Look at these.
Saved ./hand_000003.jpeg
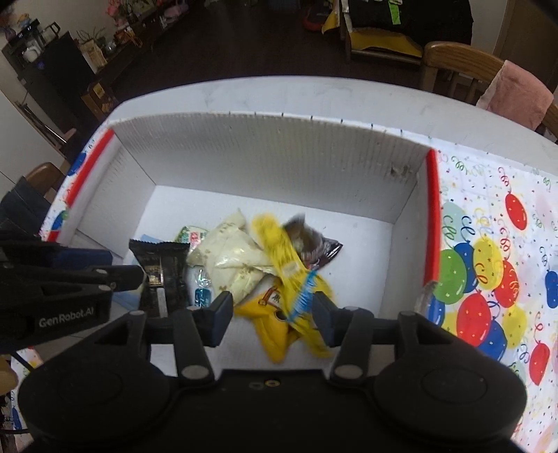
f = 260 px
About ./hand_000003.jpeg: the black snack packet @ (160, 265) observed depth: 21 cm.
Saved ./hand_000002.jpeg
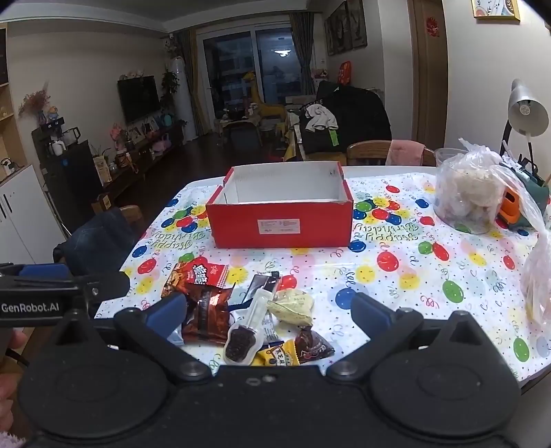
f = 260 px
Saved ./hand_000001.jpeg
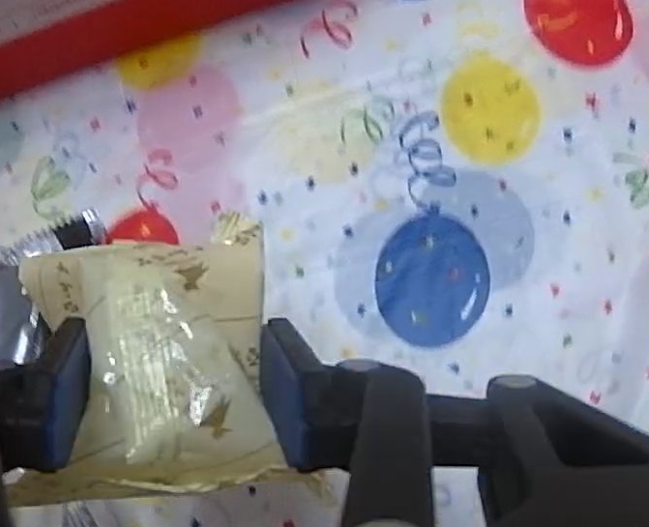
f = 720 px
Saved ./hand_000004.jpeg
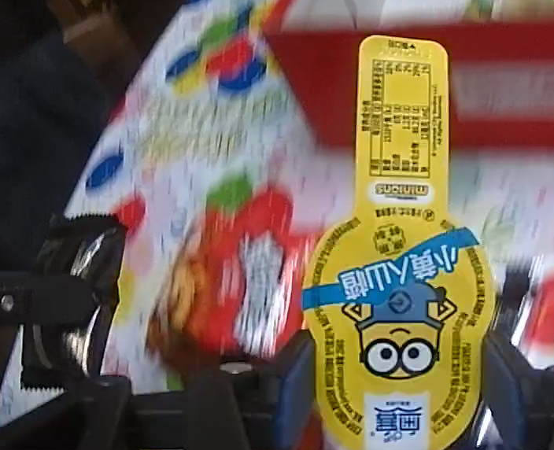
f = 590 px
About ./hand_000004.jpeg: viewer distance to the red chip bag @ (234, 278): 33 cm.
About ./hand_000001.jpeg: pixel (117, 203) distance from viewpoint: 27 cm.
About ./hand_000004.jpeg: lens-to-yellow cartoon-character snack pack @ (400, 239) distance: 14 cm.
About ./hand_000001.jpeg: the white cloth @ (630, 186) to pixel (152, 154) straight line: 18 cm.
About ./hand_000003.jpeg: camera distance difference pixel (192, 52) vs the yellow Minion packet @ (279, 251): 172 cm.
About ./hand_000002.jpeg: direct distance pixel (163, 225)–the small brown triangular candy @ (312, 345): 53 cm.
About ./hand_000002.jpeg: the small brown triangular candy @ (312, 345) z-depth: 31 cm.
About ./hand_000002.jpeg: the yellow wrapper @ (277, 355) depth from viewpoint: 31 cm.
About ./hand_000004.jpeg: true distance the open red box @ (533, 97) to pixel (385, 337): 20 cm.
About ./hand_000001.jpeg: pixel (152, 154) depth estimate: 28 cm.
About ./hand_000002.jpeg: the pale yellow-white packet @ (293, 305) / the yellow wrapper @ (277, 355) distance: 7 cm.
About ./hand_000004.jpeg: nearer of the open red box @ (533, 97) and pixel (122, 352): The open red box @ (533, 97).
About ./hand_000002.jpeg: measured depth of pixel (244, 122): 336 cm.
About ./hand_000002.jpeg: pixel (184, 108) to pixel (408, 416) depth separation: 426 cm.
